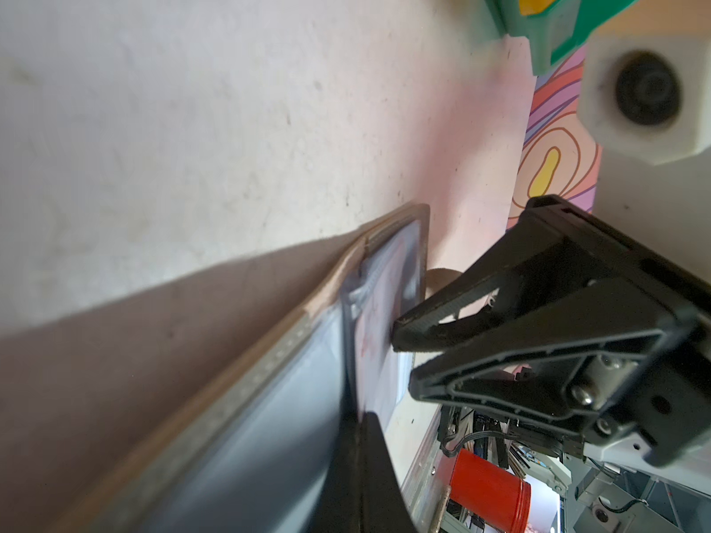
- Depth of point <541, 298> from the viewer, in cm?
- Looks like 14.1 cm.
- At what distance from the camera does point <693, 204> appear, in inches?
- Close to 3.6 in.
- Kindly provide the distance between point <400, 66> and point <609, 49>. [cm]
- I'd say 5.6 cm.
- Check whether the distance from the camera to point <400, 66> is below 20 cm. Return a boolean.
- true
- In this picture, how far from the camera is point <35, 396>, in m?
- Its depth is about 0.039 m.
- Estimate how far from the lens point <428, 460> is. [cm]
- Looks like 33.7 cm.
